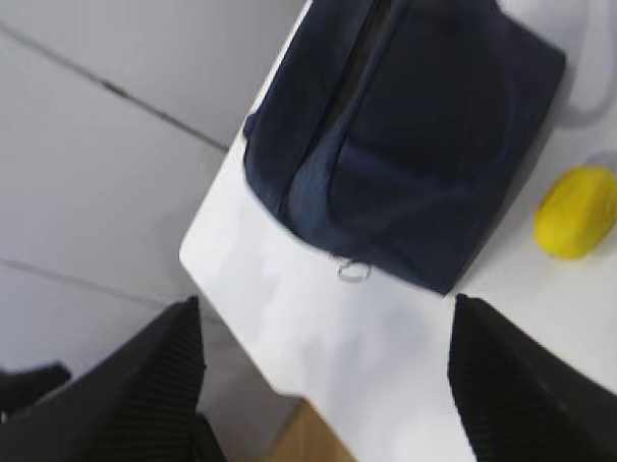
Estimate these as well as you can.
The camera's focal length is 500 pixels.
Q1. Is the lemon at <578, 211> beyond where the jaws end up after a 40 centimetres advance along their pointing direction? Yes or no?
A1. No

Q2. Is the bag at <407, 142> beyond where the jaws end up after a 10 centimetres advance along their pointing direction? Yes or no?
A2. Yes

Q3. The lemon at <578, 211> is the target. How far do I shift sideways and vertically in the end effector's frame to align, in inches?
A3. It's 6.7 inches right and 2.1 inches down.

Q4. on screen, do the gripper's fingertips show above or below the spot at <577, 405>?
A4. The gripper's fingertips appear above the spot at <577, 405> in the photo.

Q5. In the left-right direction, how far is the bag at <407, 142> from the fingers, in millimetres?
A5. 62 millimetres right or so.

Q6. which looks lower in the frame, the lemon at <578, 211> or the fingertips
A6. In the frame, the fingertips appear lower than the lemon at <578, 211>.

